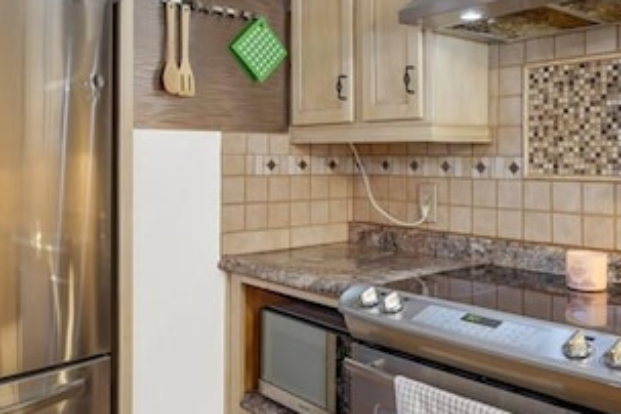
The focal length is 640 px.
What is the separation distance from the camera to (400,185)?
8.22 ft

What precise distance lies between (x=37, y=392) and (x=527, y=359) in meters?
1.34

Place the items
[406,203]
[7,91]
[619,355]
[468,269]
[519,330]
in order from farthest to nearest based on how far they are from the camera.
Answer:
1. [406,203]
2. [468,269]
3. [7,91]
4. [519,330]
5. [619,355]

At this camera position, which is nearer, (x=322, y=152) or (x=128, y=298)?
(x=128, y=298)

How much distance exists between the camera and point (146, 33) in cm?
210

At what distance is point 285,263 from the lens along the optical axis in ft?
7.14

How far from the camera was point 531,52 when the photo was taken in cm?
202

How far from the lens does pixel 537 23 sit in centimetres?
183

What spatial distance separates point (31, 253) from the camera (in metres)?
1.83

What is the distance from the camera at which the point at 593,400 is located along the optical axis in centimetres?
122

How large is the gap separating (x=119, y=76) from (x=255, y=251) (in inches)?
31.4

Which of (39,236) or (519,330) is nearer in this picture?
(519,330)

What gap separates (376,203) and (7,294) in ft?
4.49

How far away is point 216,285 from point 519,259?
1051 millimetres

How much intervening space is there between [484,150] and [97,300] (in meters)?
1.35

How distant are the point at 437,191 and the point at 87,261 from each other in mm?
1229

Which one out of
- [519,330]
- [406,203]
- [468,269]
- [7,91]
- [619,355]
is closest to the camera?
[619,355]

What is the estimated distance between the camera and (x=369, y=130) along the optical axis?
7.03 feet

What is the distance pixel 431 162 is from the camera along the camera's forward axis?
2390 mm

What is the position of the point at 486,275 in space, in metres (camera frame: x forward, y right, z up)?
(1.99, 0.56, -0.21)

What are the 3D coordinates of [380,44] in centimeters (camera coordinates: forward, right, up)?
(207, 23, 54)

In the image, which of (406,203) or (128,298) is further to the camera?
(406,203)

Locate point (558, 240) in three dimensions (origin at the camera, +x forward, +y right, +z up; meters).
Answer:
(1.99, 0.80, -0.11)
